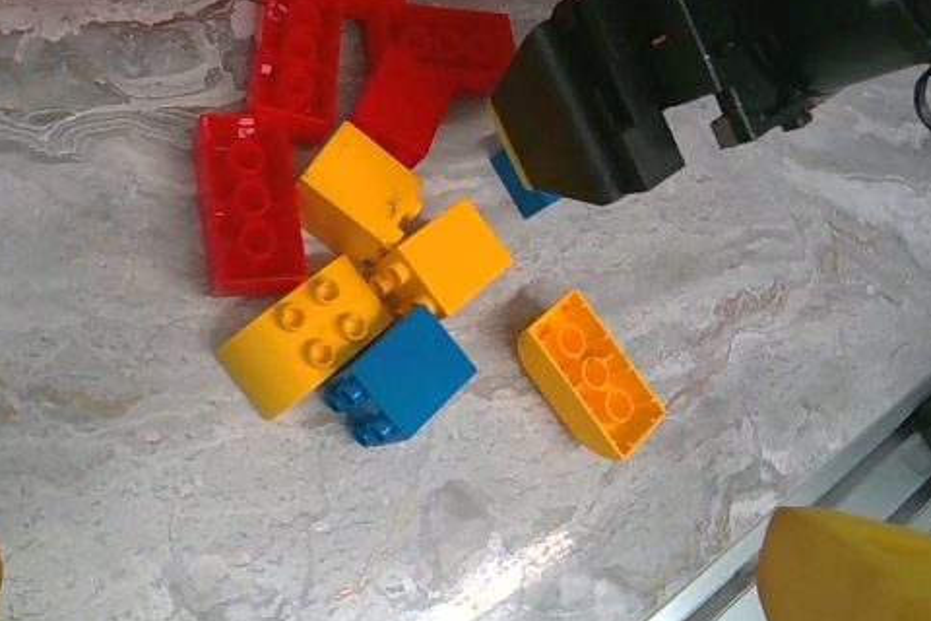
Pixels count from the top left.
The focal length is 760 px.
If I want to set a napkin beside the yellow lego at (577,363) on the side facing the blue lego brick at (414,369), which side of the yellow lego at (577,363) is that in the image, left or right?
Answer: Left.
Suppose a coordinate system puts the yellow lego at (577,363) at a higher x than the blue lego brick at (414,369). Toward which image side, right or left, does x increase?
Answer: Right.
